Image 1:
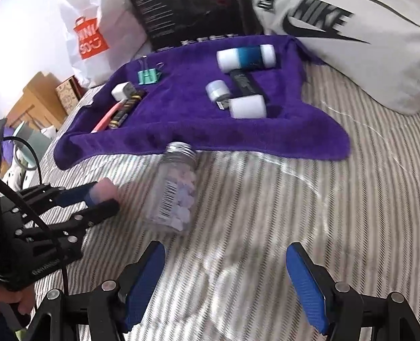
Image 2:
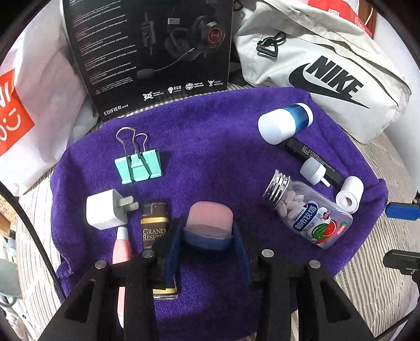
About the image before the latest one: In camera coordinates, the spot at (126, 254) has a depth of 18 cm.
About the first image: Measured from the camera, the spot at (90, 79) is 43 cm away.
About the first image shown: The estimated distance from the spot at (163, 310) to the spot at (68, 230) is 10 cm.
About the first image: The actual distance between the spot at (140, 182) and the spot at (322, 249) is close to 19 cm.
